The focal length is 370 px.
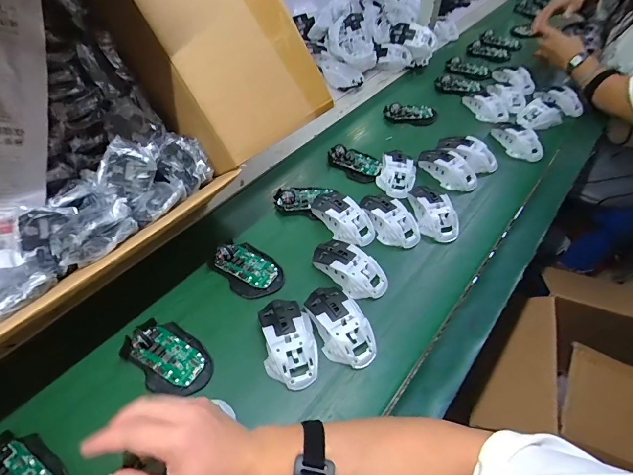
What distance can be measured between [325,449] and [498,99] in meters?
0.770

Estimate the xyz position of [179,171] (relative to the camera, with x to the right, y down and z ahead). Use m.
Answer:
(-0.188, -0.090, 0.512)

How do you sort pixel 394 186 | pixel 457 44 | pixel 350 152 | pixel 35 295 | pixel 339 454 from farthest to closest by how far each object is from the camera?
pixel 457 44, pixel 350 152, pixel 394 186, pixel 35 295, pixel 339 454

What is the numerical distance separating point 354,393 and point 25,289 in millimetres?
376

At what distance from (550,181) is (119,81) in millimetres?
711

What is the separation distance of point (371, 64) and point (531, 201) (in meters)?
0.496

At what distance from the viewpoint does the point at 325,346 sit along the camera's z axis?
0.471 meters

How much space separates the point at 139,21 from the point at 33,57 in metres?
0.119

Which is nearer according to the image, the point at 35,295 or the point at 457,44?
the point at 35,295

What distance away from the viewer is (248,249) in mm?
564

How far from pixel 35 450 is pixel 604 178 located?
122.8cm

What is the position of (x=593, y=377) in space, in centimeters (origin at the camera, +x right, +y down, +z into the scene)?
(57.0, 28.9, 76.9)

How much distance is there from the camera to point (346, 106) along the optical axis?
831mm

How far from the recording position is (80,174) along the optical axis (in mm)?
469

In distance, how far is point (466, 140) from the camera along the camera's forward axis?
690 millimetres

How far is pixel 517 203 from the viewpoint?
64.4 centimetres

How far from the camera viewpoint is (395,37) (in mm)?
935

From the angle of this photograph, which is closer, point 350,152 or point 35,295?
point 35,295

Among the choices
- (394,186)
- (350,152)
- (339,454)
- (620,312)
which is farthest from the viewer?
(620,312)

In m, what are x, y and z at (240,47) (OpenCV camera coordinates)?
(-0.095, -0.238, 0.468)

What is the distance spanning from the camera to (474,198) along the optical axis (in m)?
0.644

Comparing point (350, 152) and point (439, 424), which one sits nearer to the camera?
point (439, 424)

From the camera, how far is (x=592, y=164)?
934mm
